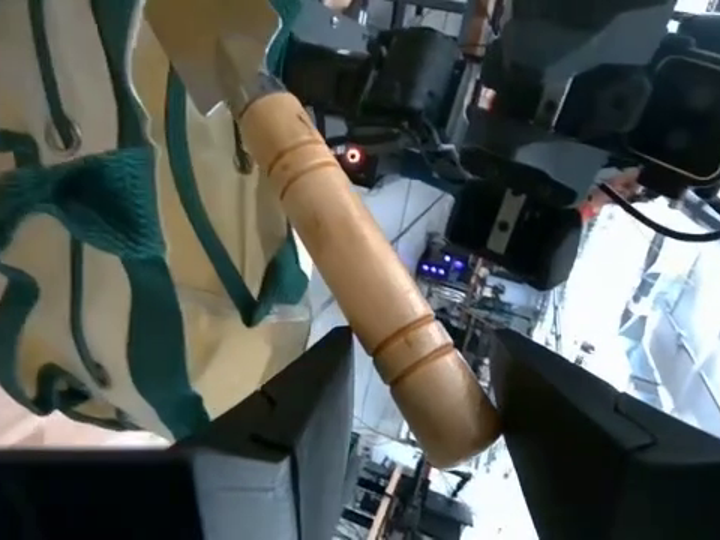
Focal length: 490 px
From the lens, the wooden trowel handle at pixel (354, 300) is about 4.0in away.
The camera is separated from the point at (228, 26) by 4.7in.
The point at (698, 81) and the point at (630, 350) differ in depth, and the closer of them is the point at (698, 81).
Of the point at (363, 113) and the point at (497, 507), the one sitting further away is the point at (497, 507).
